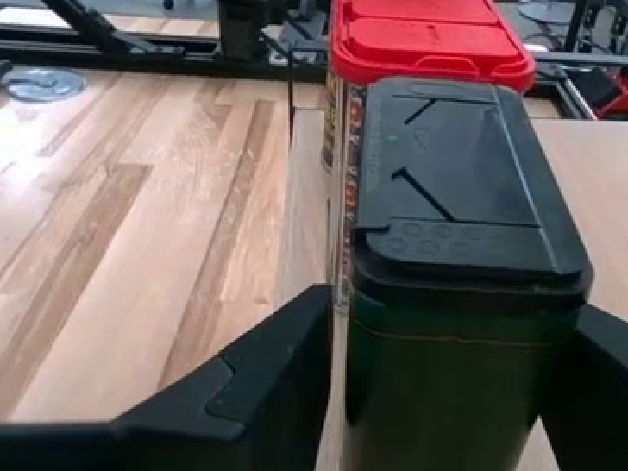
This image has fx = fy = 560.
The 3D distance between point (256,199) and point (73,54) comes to 13.6 inches.
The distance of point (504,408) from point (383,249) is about 1.2 inches.
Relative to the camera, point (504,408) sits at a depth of 3.2 inches.
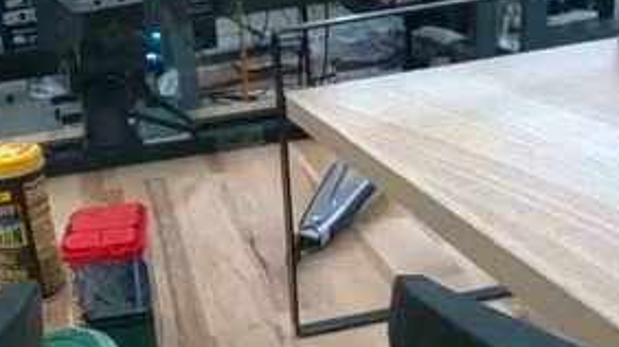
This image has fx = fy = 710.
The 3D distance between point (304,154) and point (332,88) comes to 13.4 inches.
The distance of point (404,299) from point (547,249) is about 4.6 inches.
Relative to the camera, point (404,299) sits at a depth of 4.2 inches.
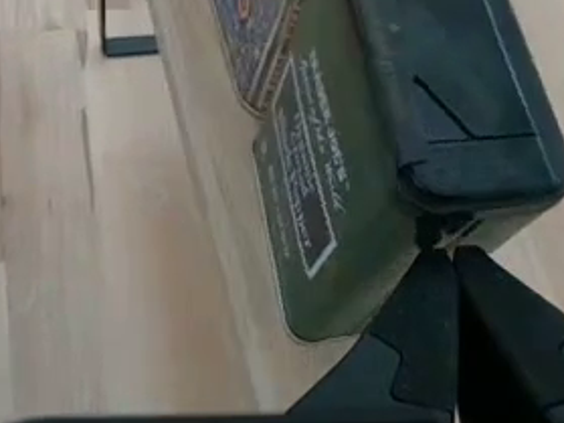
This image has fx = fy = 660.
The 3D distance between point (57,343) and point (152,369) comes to 1.6 inches.
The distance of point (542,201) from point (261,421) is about 3.0 inches.
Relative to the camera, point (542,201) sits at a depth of 3.9 inches.
